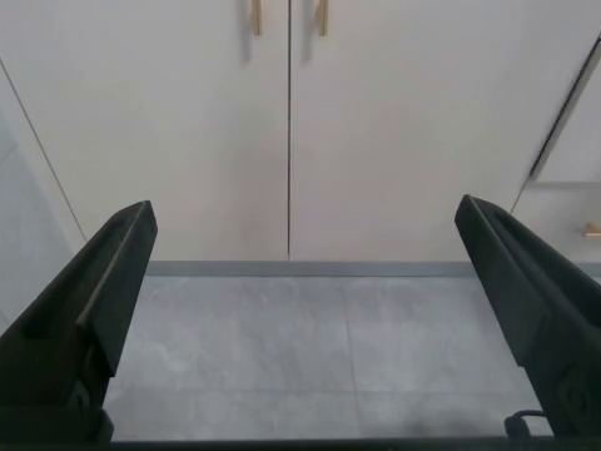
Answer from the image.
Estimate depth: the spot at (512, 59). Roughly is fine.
53 centimeters
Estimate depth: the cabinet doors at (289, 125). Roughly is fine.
59 centimeters
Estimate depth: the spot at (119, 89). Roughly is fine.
53 centimeters
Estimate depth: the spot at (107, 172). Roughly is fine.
62 centimeters
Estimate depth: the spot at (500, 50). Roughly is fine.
53 centimeters
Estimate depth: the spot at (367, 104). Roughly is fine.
57 centimeters
